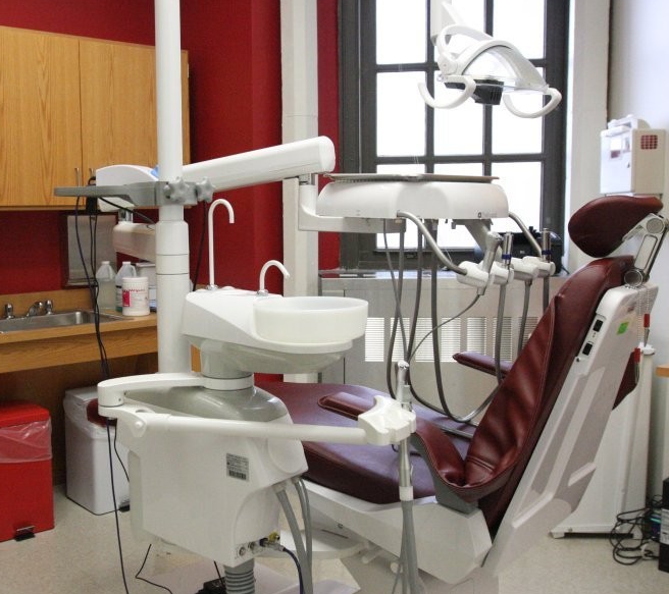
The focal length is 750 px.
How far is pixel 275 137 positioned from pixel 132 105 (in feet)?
2.16

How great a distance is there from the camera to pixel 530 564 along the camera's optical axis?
104 inches

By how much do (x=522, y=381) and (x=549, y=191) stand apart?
2187mm

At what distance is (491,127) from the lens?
3.57 meters

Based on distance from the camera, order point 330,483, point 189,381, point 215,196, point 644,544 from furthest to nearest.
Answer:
point 215,196 → point 644,544 → point 330,483 → point 189,381

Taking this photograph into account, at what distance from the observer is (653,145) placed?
2808 millimetres

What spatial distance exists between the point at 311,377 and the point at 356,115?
1282 millimetres

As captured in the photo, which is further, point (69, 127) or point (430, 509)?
point (69, 127)

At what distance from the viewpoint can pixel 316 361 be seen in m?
1.37

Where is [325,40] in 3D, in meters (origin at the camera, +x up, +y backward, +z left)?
(1.23, -3.56, 0.04)

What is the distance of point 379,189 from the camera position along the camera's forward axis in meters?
1.74

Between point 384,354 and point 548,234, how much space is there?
3.37 feet

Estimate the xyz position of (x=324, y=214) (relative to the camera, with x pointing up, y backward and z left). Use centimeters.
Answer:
(21, -185, 2)

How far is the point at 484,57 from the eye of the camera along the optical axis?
65.8 inches

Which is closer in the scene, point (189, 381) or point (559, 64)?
point (189, 381)

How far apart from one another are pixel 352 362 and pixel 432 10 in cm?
183

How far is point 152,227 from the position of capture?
1822 millimetres

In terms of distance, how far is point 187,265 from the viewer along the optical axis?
5.25ft

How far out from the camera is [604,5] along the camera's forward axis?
127 inches

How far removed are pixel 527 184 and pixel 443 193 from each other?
2.04m

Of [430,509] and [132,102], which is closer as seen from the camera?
[430,509]

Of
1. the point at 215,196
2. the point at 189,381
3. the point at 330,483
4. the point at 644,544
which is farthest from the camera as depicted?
the point at 215,196

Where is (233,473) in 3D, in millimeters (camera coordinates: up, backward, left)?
(-354, -1506, 203)
